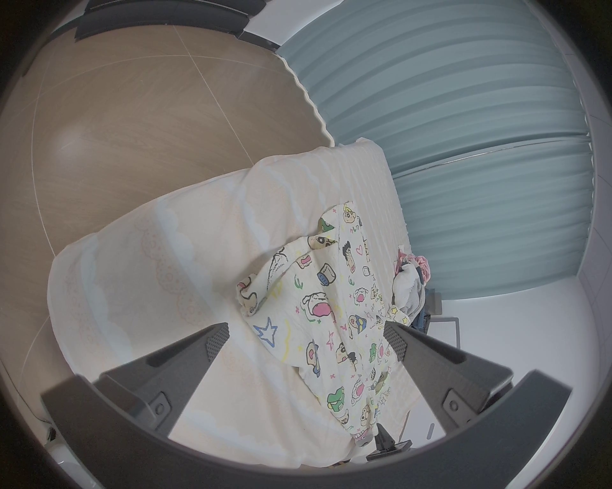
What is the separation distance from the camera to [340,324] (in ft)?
0.670

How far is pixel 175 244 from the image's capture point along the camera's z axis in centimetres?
11.0

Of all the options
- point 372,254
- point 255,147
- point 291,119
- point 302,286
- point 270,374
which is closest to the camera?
point 270,374

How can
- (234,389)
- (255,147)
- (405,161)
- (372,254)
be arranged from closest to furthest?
(234,389)
(372,254)
(255,147)
(405,161)

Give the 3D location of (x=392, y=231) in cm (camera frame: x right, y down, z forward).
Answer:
(40.7, -6.2, 72.2)

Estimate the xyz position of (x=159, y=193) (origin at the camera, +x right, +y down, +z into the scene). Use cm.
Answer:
(-45.4, -16.1, 39.8)

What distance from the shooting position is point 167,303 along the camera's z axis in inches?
3.67

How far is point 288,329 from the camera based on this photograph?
148 mm

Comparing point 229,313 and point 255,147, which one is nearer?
point 229,313

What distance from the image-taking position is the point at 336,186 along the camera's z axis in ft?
1.100

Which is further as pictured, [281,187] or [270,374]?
[281,187]

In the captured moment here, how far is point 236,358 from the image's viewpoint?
0.113 metres

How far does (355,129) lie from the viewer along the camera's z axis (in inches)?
48.88

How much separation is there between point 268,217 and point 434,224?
1.739 metres

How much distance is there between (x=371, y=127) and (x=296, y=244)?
1514mm

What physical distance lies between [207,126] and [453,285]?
2.642 m

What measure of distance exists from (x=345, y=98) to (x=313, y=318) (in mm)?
1674

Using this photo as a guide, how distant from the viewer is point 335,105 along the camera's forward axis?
118.6 centimetres

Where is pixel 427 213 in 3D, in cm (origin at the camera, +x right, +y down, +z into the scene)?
(114.4, -29.1, 132.7)

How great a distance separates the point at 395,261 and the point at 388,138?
3.734 feet

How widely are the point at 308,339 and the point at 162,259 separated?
6.29 inches

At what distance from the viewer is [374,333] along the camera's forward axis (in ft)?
1.144

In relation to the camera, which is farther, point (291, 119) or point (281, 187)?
point (291, 119)
